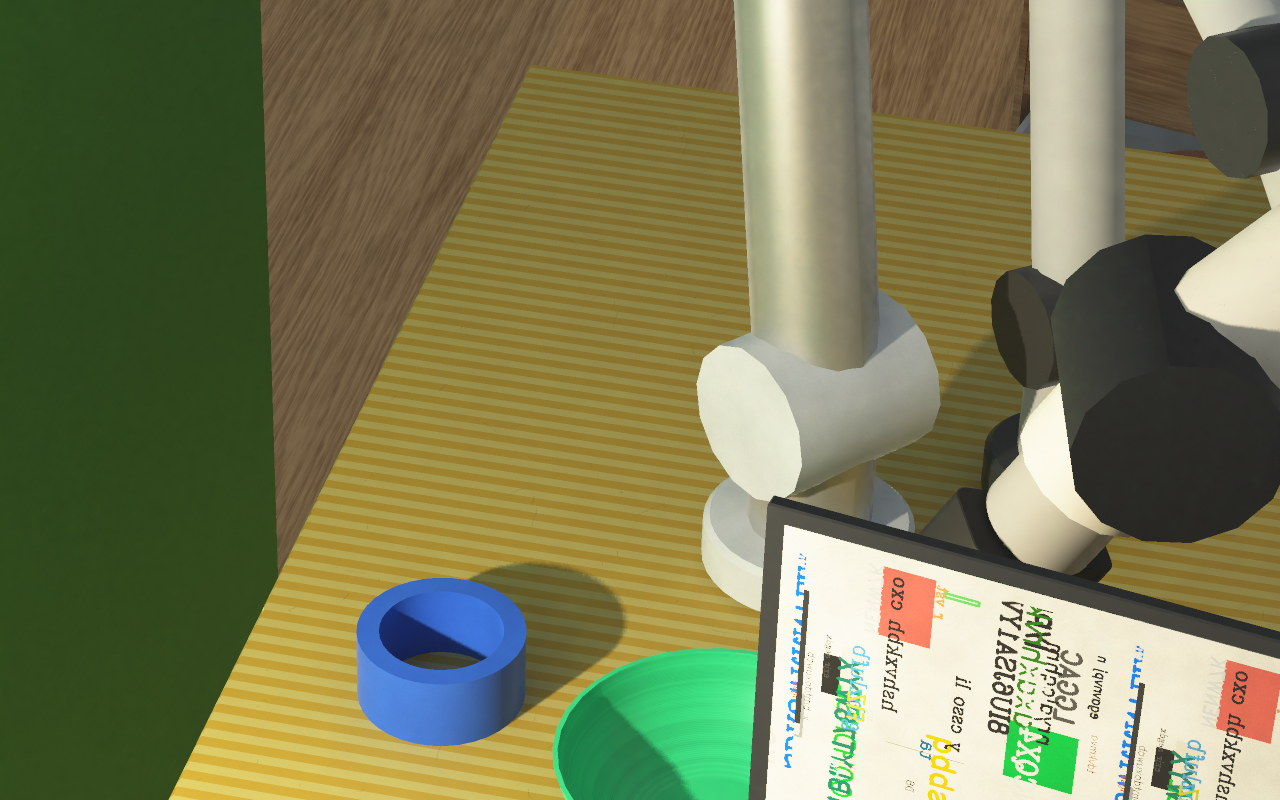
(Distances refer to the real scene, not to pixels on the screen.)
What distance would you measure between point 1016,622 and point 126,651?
1.311 m

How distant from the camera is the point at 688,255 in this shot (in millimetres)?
2690

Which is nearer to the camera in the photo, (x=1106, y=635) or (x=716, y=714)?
(x=1106, y=635)

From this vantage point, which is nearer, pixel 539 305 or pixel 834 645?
pixel 834 645

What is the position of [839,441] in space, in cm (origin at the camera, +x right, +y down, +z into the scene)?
(12.2, 2.5, 227.6)

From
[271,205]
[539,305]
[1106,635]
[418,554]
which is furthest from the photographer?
[271,205]

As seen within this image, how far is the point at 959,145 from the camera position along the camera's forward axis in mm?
2827

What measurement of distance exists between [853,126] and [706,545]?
31.6 centimetres

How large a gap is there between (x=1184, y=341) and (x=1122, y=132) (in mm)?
573

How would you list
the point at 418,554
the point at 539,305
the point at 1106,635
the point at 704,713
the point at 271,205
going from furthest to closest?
the point at 271,205 → the point at 539,305 → the point at 418,554 → the point at 704,713 → the point at 1106,635

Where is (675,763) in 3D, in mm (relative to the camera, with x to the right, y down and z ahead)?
(21, 217, 2220)

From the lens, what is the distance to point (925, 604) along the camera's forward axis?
5.527ft

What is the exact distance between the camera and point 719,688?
2.235 meters

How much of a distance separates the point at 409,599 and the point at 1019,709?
0.662m

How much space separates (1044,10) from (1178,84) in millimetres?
1645

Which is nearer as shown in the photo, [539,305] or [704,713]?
[704,713]

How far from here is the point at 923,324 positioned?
2.626 m

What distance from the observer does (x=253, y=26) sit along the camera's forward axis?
293.4cm

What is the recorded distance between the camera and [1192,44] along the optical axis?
3.859 metres

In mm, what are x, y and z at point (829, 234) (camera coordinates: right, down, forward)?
(114, -99, 2229)

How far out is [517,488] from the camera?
2.452m

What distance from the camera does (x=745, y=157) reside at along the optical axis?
2236 millimetres

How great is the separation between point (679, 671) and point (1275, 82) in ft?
1.753
